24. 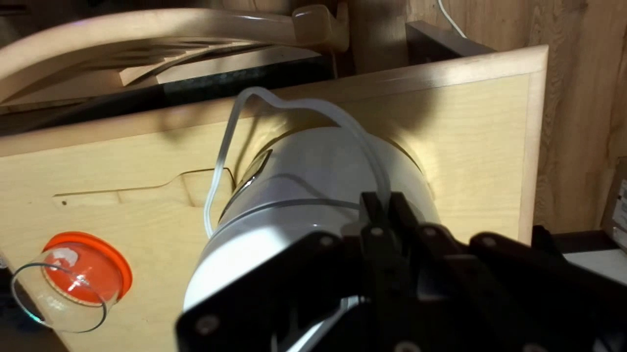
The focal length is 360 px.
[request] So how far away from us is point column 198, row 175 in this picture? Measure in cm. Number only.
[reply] 53.6
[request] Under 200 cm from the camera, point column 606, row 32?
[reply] yes
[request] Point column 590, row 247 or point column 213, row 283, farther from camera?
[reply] point column 590, row 247
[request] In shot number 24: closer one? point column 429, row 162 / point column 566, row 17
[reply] point column 429, row 162
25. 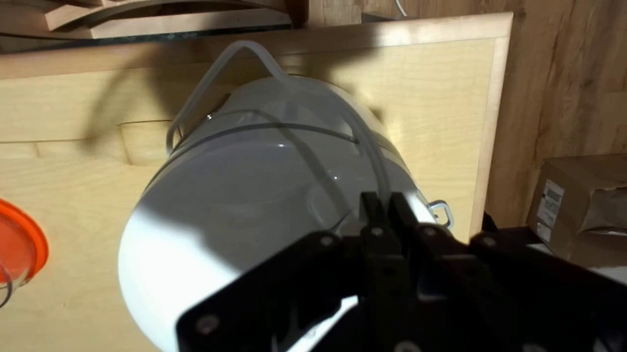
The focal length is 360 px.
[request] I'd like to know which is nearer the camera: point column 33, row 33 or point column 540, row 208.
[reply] point column 33, row 33
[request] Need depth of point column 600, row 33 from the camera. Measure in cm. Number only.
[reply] 121.7
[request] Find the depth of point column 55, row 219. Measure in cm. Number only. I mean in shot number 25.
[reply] 53.2
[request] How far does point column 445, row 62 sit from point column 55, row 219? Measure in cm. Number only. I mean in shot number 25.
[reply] 59.2
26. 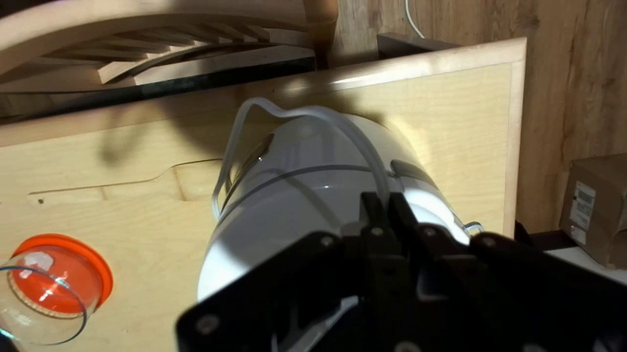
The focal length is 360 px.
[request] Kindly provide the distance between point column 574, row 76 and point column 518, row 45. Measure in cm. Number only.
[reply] 104.1
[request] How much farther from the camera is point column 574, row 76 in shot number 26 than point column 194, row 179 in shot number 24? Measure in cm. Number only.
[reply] 73.2
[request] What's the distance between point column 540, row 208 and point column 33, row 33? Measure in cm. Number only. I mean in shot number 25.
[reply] 163.1
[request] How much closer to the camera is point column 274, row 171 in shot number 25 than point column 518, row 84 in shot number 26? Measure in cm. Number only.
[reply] 25.8
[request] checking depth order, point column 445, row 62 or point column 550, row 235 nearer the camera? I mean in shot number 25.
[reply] point column 445, row 62
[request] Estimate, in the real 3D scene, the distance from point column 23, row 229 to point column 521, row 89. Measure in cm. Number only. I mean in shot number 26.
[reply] 77.1
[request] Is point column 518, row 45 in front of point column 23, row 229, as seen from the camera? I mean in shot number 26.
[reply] yes
